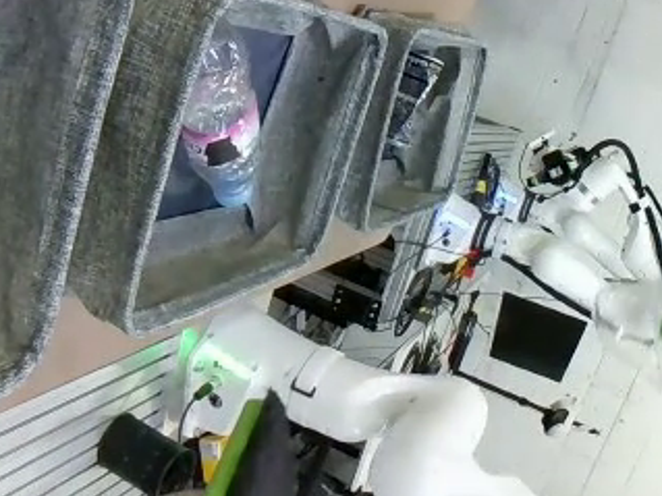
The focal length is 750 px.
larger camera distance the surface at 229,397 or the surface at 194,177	surface at 229,397
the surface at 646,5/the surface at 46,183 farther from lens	surface at 646,5
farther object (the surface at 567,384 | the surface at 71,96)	surface at 567,384
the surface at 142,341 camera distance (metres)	0.618
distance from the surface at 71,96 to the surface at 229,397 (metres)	0.750
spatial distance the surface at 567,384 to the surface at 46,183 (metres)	3.670
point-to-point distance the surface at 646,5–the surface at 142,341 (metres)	3.381
